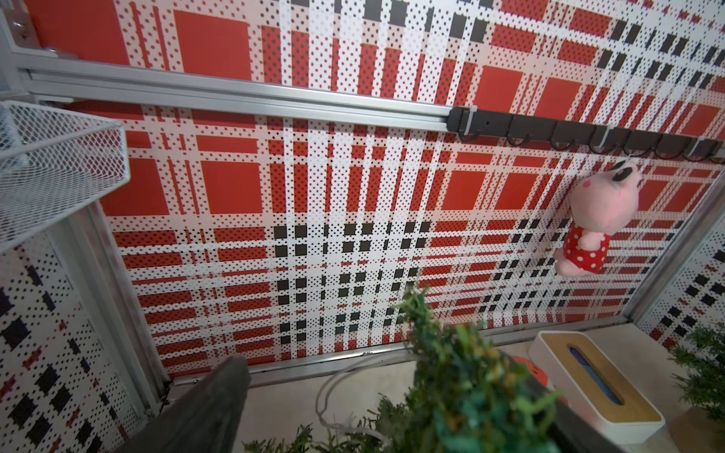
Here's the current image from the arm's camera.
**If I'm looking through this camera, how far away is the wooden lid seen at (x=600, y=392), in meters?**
~0.46 m.

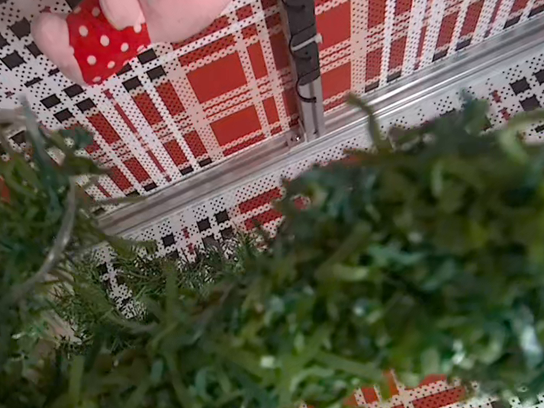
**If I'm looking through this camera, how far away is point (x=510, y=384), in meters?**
~0.09 m.

